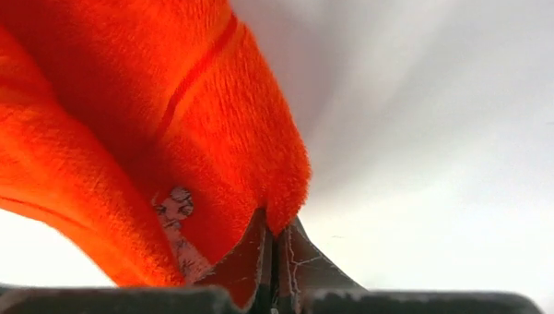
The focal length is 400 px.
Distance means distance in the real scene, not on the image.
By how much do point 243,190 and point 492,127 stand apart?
10.0 centimetres

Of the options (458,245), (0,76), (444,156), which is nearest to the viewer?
(0,76)

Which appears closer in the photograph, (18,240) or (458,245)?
(18,240)

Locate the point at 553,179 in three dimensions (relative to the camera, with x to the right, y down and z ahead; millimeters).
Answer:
(127, 10, 180)

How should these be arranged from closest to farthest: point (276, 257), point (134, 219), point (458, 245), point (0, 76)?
1. point (276, 257)
2. point (0, 76)
3. point (134, 219)
4. point (458, 245)

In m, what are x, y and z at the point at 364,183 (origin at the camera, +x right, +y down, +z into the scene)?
(0.038, 0.012, 0.174)

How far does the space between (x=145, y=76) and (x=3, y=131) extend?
0.05 m

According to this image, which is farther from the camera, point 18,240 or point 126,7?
point 18,240

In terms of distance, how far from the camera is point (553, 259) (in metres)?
0.23

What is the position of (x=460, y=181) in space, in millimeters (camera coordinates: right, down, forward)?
(82, 11, 177)

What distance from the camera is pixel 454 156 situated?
0.17m

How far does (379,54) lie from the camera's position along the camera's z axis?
0.425ft

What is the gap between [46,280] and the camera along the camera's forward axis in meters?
0.22

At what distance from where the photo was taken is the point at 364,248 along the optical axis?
0.21 meters

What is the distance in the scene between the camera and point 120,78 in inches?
5.14

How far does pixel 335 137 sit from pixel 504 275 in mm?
170

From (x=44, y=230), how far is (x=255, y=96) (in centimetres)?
13.0

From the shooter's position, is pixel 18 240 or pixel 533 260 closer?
pixel 18 240

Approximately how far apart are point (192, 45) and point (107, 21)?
0.03 metres

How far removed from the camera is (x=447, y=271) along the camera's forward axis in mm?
236

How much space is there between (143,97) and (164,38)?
2.4cm

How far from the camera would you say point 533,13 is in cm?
12.2

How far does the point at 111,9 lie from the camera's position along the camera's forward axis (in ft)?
0.38
